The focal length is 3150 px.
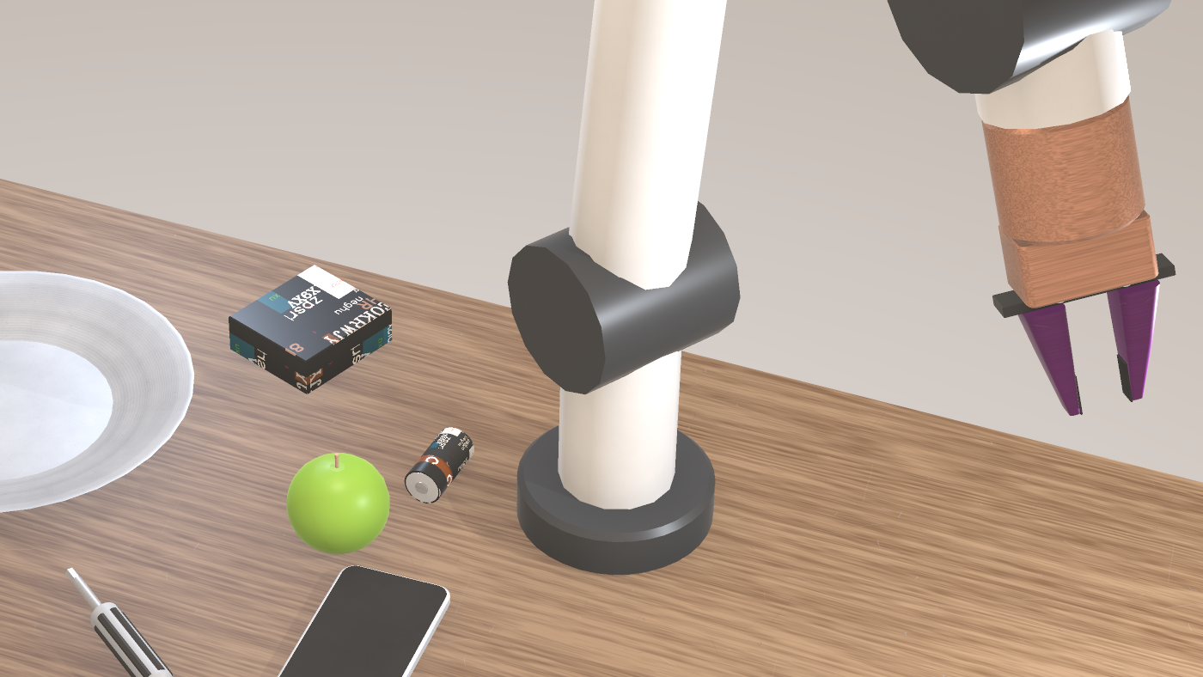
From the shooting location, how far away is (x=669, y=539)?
1974mm

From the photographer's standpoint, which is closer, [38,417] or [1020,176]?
[1020,176]

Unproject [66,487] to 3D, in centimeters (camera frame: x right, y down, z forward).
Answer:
(-34.2, 9.5, 201.0)

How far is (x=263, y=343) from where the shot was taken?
2.13 m

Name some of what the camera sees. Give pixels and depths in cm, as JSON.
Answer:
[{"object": "screwdriver", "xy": [120, 635], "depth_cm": 190.0}, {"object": "battery", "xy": [439, 465], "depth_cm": 202.7}]

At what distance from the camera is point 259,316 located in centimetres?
214.0

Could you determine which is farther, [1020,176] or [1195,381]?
[1195,381]

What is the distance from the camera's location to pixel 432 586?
1959 mm

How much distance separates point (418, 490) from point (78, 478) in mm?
218

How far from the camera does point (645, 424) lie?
194.5cm

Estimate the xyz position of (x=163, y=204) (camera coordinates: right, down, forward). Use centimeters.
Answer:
(-52.4, -16.1, 376.3)

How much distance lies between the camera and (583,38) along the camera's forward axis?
4087 millimetres

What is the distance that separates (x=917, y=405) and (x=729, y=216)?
1.338 ft

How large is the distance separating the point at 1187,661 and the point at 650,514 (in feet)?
1.13

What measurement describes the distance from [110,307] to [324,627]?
35.1 cm

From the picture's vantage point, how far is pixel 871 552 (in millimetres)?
2008

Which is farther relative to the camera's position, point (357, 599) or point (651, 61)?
point (357, 599)

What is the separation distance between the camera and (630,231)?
6.048ft
